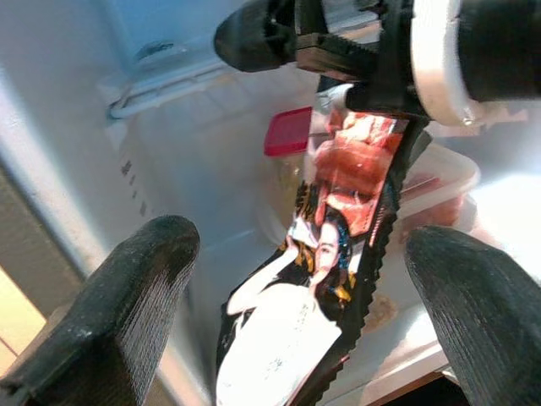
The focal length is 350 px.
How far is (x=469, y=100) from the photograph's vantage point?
0.352 ft

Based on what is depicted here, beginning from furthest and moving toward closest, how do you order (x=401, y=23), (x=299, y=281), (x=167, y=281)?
(x=299, y=281)
(x=401, y=23)
(x=167, y=281)

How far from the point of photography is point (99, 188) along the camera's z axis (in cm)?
15.5

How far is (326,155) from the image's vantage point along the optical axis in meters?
0.185

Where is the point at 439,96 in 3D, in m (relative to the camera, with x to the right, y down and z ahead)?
(0.053, -0.034, 0.107)

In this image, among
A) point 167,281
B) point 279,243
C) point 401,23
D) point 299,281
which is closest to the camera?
point 167,281

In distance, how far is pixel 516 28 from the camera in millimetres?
89

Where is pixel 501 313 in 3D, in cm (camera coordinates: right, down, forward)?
(4.2, 2.0, 6.2)

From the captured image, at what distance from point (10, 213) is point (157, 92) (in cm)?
18.7

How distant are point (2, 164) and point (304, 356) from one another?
0.487ft

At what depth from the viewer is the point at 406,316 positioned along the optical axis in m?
0.248

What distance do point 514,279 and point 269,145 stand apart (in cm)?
22.8

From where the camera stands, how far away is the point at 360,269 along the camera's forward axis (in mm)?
163

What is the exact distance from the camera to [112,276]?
2.59 inches

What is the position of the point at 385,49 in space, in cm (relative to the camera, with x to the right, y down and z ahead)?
(3.8, -5.2, 11.5)

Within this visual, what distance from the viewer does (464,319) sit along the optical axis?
0.240 feet

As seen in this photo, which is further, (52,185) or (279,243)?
(279,243)

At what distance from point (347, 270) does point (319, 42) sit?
104 millimetres

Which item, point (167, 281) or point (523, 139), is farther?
point (523, 139)

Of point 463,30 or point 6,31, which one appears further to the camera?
point 6,31

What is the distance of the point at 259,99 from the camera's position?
0.333 meters

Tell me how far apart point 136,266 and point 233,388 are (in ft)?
0.472

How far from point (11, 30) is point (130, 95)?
0.148m
